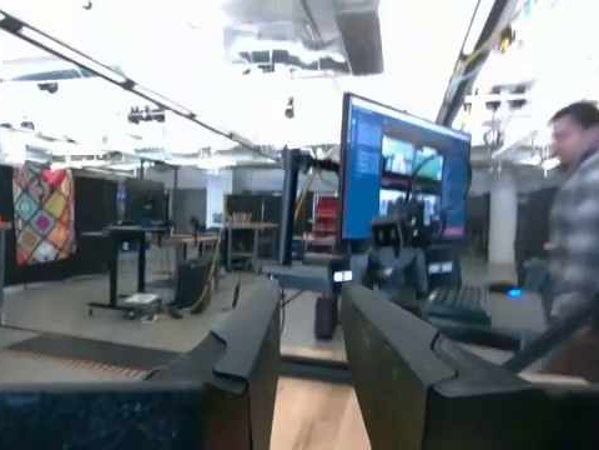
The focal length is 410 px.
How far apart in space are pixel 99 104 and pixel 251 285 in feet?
10.31

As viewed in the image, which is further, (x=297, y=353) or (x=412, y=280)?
(x=297, y=353)

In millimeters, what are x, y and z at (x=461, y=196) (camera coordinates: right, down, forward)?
(605, -105, 1556)

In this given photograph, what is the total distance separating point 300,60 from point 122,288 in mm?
3398

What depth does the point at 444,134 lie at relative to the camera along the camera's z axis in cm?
145.0

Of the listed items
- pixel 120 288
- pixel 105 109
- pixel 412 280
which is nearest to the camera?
pixel 412 280

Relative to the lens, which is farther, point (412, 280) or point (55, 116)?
point (55, 116)

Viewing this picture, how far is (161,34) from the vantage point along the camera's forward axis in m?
4.08

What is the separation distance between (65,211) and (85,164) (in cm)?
75.6

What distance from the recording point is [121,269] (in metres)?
5.14

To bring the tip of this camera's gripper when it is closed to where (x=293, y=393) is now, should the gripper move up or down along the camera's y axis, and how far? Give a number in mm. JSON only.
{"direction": "down", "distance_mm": 273}

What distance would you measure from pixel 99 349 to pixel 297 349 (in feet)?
9.41

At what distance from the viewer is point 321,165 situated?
1.35m

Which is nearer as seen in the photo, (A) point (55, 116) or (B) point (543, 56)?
(B) point (543, 56)

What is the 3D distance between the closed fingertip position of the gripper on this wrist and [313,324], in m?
3.83

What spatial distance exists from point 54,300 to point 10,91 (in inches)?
104.23

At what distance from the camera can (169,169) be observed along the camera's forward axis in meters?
5.45

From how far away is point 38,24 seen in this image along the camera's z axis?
3691 millimetres

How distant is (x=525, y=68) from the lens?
4535 millimetres

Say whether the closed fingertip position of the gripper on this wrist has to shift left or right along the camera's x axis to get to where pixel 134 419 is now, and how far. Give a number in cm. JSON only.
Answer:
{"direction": "left", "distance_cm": 1.8}

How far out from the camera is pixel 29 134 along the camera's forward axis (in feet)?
16.27

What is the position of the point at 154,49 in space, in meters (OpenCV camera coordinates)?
(-1.559, -1.877, 4.243)

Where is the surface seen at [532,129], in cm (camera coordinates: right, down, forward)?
(261.4, -107.4, 469.4)

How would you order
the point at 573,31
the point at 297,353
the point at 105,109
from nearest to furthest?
the point at 297,353, the point at 573,31, the point at 105,109

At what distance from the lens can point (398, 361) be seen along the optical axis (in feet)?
0.23

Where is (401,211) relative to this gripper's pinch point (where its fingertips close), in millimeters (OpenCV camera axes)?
(157, -41, 542)

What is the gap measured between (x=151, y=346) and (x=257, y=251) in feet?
8.62
